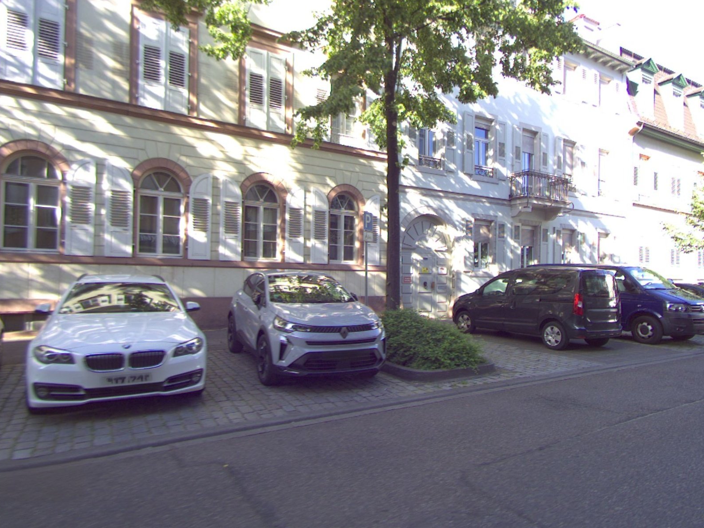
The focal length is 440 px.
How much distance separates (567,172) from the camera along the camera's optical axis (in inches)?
782

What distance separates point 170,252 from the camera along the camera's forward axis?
36.5 feet

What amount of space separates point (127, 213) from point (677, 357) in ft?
40.0

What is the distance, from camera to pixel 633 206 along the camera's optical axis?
2223 centimetres

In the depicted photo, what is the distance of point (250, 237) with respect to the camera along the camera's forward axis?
41.8ft

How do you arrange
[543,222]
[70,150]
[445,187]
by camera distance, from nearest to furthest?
[70,150]
[445,187]
[543,222]

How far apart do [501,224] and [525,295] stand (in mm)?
7376

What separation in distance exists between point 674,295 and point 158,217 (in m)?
12.7

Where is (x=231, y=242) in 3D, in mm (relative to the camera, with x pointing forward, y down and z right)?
(11703, -538, -3233)

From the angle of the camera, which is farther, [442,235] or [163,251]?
[442,235]

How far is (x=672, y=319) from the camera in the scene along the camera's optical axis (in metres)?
10.3

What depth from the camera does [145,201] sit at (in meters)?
11.4

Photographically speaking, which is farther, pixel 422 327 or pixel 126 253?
pixel 126 253

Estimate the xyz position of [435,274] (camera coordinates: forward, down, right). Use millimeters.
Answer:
(15796, 378, 3034)

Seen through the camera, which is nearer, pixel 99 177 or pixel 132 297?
pixel 132 297

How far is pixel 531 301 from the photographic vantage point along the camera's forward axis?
10.1 meters

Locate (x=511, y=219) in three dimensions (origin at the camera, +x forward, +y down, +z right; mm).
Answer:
(17377, -1709, 6340)

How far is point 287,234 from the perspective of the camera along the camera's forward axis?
12.5m

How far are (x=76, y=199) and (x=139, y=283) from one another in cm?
439

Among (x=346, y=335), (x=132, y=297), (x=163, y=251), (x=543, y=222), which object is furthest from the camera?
(x=543, y=222)

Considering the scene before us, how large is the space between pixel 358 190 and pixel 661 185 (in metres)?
19.3

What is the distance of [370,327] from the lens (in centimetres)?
606

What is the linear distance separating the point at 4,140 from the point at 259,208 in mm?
5787
